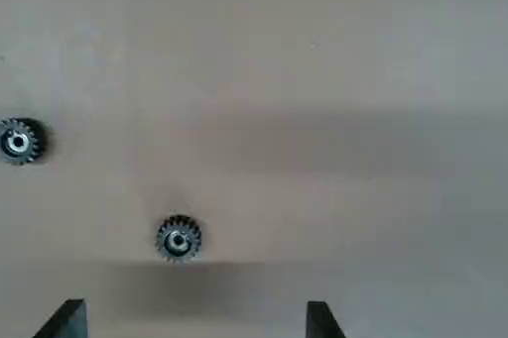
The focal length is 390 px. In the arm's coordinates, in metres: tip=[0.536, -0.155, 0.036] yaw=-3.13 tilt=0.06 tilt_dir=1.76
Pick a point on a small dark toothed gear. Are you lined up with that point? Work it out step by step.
Small dark toothed gear: at (179, 241)
Where the gripper would land: (203, 268)
Offset right in the picture ≈ -0.012 m
Offset up in the picture ≈ 0.016 m
Picture right, in the arm's axes = (cos(yaw), sin(yaw)) = (cos(-3.13), sin(-3.13)) = (-1.000, -0.012)
Picture up, in the arm's axes = (-sin(yaw), cos(yaw)) = (0.012, -1.000)
Move = offset right · picture right + offset up · picture up = -0.012 · (-1.000, -0.012) + 0.016 · (0.012, -1.000) = (0.012, -0.016) m
Goal = tip + move = (0.536, -0.155) + (0.012, -0.016) = (0.548, -0.171) m
Distance to move = √(0.012² + (-0.016)²) = 0.02000 m
Lined up (within 0.02 m)? 0.02000 ≥ 0.02, so no
